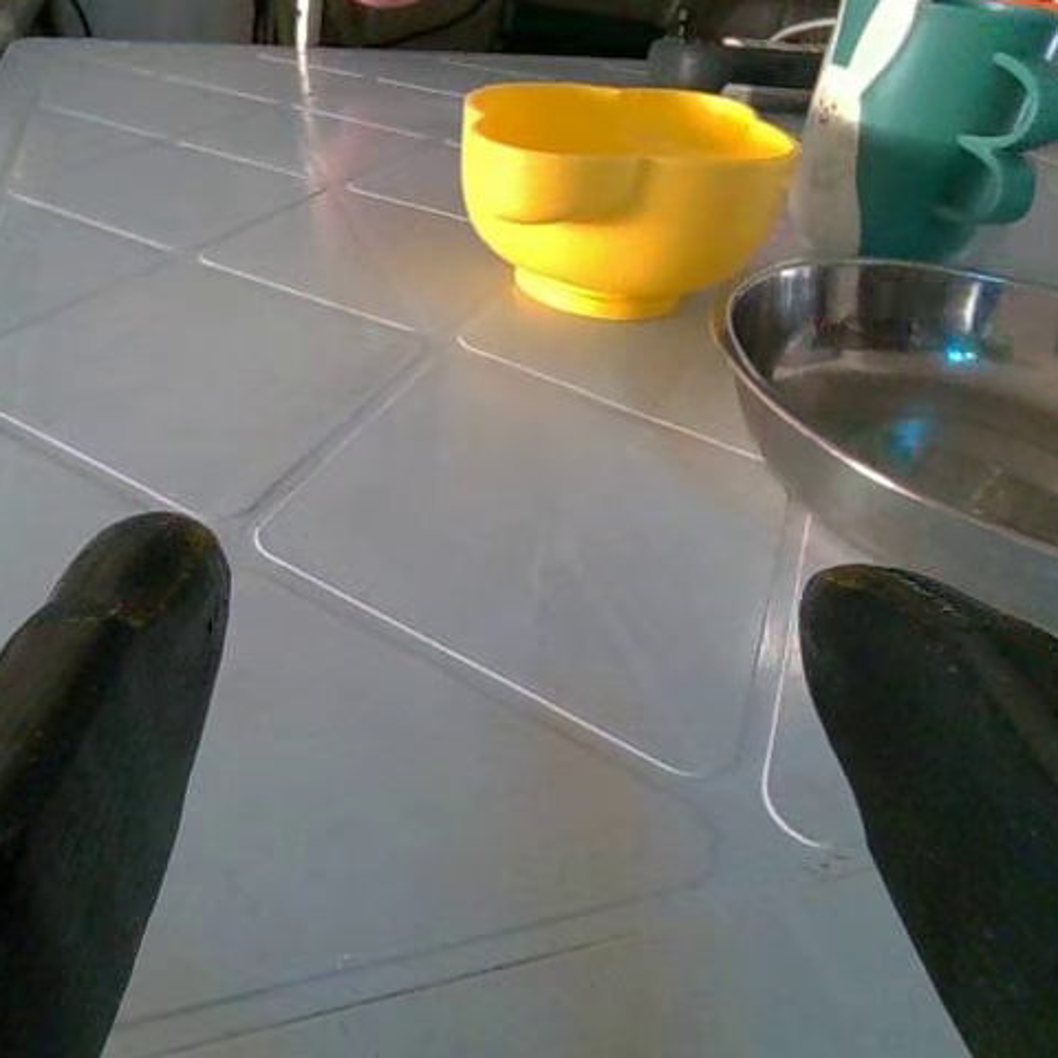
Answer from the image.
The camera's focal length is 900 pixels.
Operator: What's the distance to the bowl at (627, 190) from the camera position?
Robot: Roughly 0.247 m from the viewpoint.
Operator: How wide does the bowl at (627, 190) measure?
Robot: My estimate is 0.095 m.
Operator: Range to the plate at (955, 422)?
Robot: Estimated at 0.251 m.
